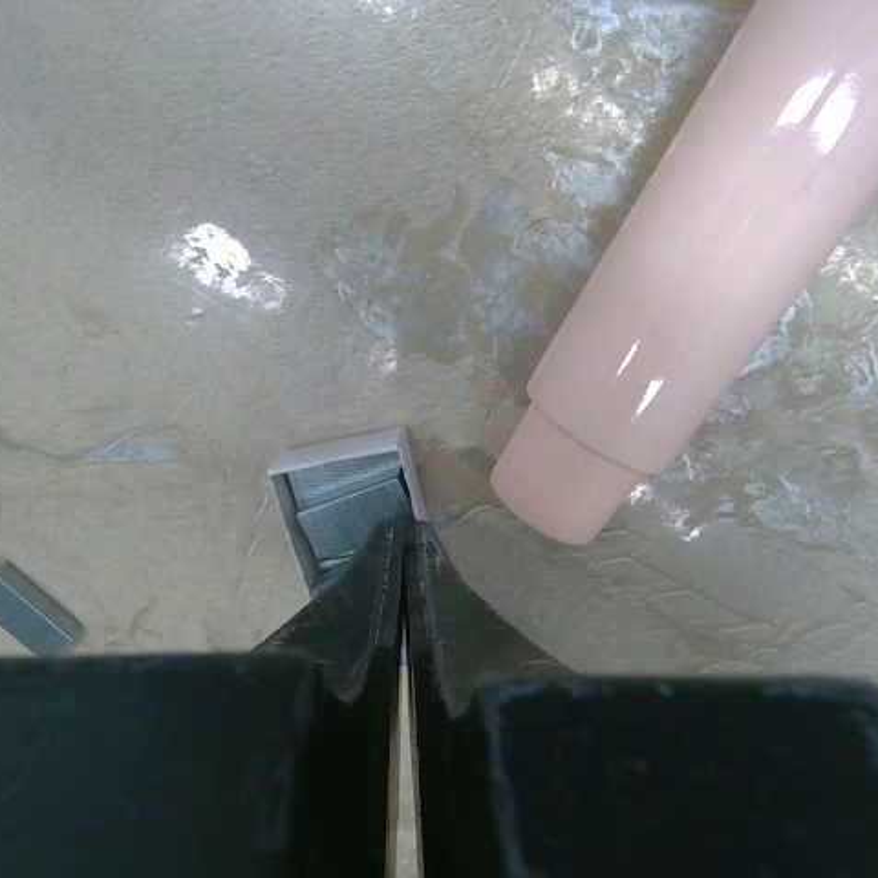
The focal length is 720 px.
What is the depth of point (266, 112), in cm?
14.3
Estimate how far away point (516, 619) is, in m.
0.174
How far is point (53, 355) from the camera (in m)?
0.165
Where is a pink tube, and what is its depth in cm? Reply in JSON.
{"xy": [727, 220], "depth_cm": 11.4}
